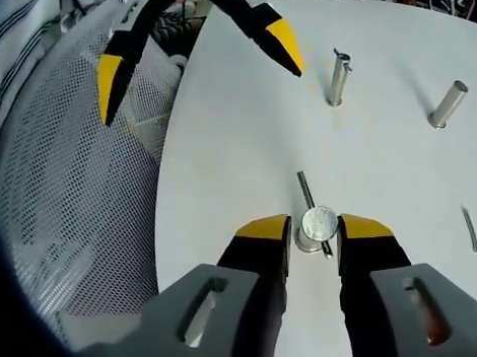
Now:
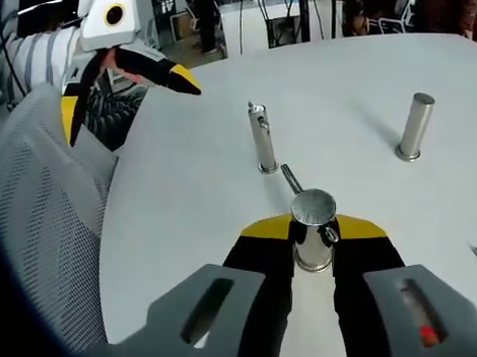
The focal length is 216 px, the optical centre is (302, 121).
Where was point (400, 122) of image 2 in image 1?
[437, 97]
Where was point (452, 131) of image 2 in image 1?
[473, 118]
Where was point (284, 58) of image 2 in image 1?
[347, 10]
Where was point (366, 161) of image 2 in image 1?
[406, 118]
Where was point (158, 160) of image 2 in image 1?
[230, 79]
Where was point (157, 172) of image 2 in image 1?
[230, 89]
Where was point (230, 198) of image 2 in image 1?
[300, 120]
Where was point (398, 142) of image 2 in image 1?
[432, 111]
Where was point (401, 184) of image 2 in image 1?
[427, 143]
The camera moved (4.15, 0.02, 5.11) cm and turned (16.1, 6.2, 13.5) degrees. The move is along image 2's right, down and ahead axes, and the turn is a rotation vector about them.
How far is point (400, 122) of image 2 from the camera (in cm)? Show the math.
Same point in image 1: (437, 97)
Lens distortion: too large to triangulate
Depth by eye ~ 24.1 cm
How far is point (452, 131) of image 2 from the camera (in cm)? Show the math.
Same point in image 1: (473, 118)
Lens distortion: too large to triangulate
Depth by eye ~ 21.9 cm
